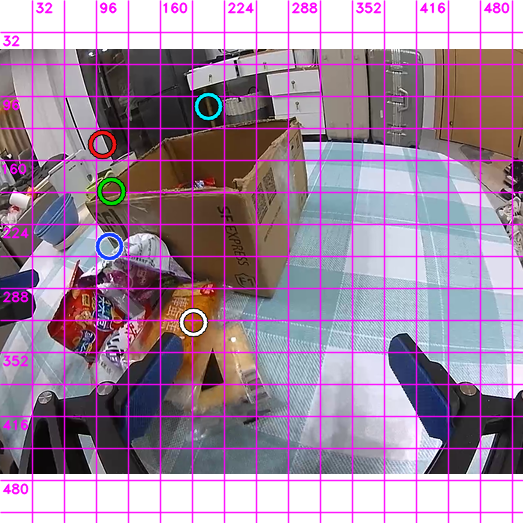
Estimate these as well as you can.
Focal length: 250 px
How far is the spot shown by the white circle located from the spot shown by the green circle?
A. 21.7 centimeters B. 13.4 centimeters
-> A. 21.7 centimeters
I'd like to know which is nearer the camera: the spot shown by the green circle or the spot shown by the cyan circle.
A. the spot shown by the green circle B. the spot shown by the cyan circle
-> A. the spot shown by the green circle
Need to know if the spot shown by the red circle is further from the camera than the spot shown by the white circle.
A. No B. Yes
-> B. Yes
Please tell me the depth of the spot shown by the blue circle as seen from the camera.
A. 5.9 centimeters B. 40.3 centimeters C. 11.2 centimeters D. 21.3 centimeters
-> B. 40.3 centimeters
